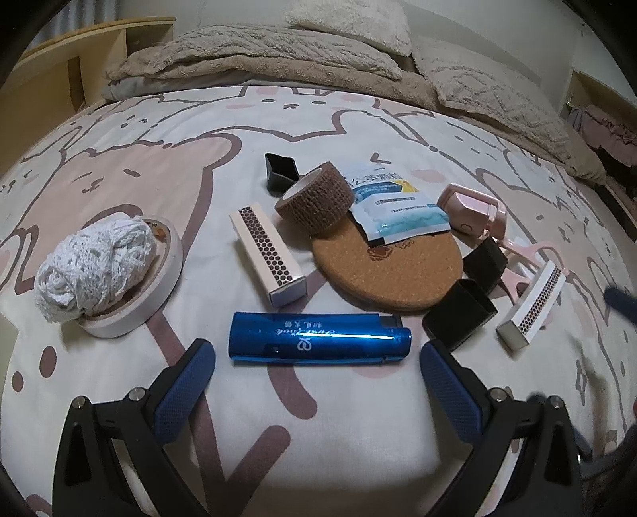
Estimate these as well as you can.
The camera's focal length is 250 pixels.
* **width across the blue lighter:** 22mm
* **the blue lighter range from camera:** 96mm
